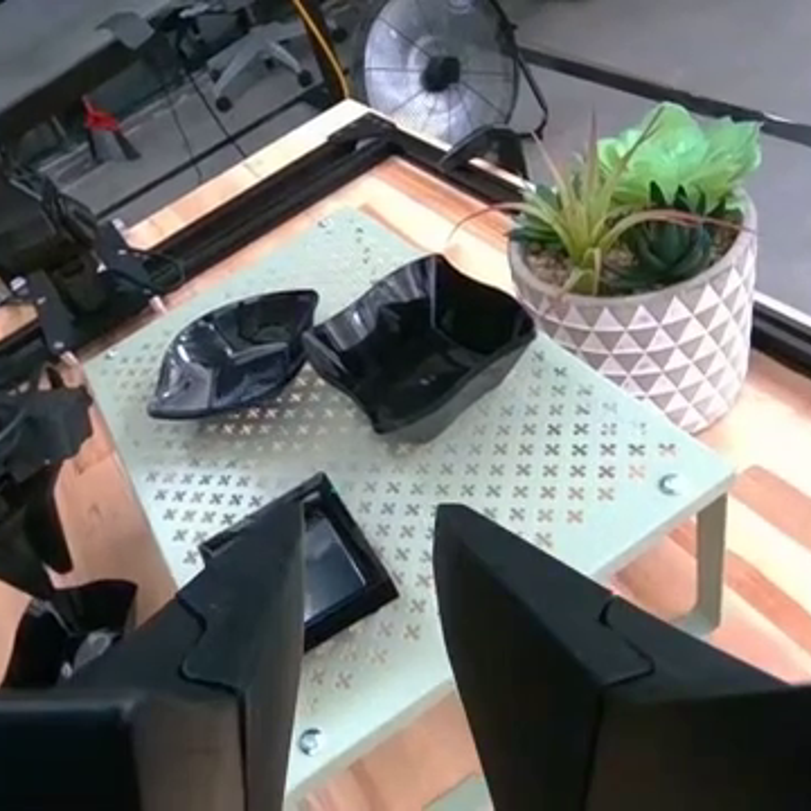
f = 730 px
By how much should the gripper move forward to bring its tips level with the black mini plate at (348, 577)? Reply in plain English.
That'd be 14.3 cm.
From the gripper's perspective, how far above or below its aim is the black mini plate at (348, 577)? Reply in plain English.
About 10.4 cm down.
